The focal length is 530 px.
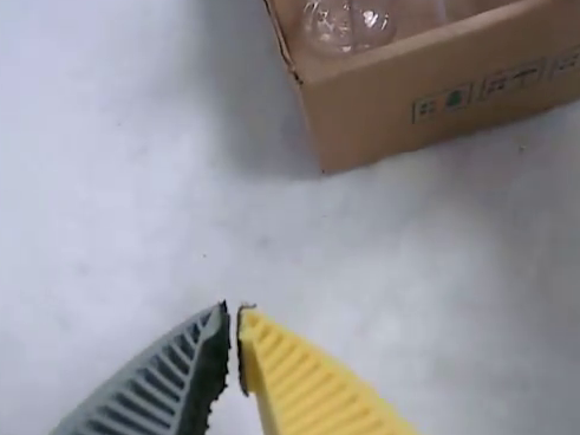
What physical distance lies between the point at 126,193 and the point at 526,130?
180 mm

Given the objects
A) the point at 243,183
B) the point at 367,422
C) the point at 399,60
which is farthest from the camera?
the point at 243,183

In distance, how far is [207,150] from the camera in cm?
25.8

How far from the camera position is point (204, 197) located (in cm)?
24.5

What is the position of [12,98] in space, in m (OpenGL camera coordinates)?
(-0.155, 0.066, -0.294)

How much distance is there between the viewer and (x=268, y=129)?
0.844ft

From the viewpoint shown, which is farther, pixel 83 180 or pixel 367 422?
pixel 83 180

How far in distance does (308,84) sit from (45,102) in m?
0.180

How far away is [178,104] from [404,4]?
4.65 inches

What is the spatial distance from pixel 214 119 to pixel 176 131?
2.0 cm

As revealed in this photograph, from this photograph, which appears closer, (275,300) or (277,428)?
(277,428)

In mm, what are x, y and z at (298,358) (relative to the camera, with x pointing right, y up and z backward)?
(2, -30, -111)

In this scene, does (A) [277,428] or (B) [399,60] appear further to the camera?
(B) [399,60]

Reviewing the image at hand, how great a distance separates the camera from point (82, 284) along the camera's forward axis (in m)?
0.234

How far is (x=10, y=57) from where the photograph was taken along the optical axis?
1.019ft

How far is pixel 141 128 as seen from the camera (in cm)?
27.0

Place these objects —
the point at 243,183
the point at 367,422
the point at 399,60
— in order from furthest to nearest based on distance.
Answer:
1. the point at 243,183
2. the point at 399,60
3. the point at 367,422

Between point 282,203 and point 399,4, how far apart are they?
0.334 feet

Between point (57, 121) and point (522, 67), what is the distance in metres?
0.223

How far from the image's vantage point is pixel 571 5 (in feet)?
0.559

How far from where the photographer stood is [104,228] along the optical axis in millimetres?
245

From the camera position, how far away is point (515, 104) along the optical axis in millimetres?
218

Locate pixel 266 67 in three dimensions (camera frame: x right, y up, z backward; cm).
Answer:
(-1.2, 7.6, -27.4)
